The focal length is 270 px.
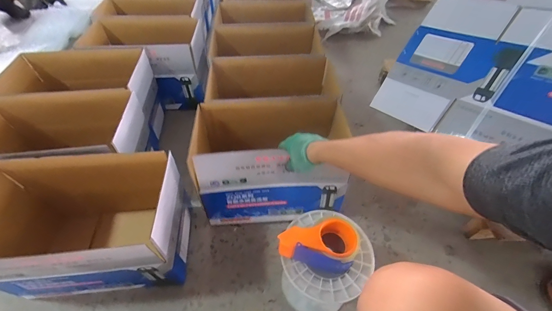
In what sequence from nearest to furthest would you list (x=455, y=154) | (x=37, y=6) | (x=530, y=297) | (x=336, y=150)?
(x=455, y=154), (x=336, y=150), (x=530, y=297), (x=37, y=6)

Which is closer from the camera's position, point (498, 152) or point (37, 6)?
point (498, 152)

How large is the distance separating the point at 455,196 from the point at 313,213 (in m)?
0.339

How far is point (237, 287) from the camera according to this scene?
726 mm

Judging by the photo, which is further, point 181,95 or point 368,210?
point 181,95

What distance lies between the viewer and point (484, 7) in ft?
2.493

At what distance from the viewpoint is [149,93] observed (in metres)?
0.946

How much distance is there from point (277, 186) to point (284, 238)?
0.699 feet

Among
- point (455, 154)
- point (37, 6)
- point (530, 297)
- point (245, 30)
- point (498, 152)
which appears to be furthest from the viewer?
point (37, 6)

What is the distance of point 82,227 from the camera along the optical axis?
76.5 cm

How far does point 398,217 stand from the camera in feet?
2.809

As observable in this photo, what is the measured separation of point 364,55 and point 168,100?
1.024 m

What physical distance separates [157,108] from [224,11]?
0.520 m

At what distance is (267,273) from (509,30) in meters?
0.918

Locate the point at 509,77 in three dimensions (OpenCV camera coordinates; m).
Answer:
(0.580, -0.192, 0.675)

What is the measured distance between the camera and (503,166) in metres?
0.269

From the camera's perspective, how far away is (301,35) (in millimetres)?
1039

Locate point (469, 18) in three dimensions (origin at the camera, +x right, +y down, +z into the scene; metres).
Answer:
(0.559, -0.396, 0.786)

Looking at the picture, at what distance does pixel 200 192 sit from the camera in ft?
2.304

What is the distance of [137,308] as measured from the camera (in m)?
0.688

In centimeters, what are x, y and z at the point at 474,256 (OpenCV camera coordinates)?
(55.2, 28.3, 75.8)

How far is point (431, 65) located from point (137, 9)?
1226 mm

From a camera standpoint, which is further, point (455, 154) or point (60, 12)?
point (60, 12)
